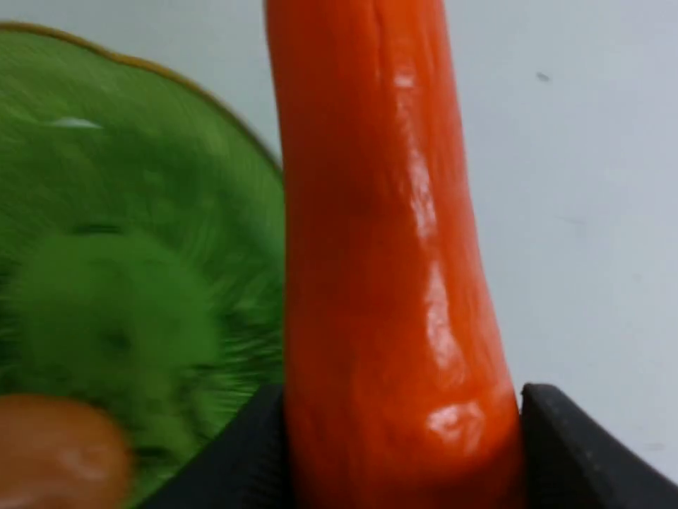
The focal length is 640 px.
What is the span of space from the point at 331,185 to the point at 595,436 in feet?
0.173

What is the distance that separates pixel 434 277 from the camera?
88mm

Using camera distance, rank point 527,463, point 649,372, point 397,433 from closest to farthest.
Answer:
point 397,433 → point 527,463 → point 649,372

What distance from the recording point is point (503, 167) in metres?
0.257

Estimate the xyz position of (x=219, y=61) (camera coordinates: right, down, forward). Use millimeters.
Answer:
(-50, -82, 280)

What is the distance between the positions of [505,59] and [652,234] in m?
0.090

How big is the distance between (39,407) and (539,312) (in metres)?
0.210

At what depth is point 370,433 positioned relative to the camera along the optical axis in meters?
0.085

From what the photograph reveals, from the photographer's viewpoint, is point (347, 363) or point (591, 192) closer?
point (347, 363)

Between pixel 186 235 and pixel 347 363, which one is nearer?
pixel 347 363

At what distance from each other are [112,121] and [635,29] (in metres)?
0.215

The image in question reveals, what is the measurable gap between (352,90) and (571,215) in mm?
186

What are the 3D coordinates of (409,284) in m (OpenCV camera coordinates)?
(0.010, 0.004, 0.087)

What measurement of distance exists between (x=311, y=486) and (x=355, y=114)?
5.3cm

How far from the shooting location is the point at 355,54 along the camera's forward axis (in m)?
0.088

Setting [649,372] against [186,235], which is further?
[186,235]

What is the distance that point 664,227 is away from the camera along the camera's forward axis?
0.792 ft

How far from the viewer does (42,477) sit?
0.850 ft

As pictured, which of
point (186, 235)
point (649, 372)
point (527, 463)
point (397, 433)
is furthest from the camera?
point (186, 235)

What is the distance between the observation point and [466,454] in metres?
0.087

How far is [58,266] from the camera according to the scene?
1.005ft

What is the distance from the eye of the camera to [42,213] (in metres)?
0.301

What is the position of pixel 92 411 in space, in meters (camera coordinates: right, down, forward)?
(-0.104, 0.067, 0.281)
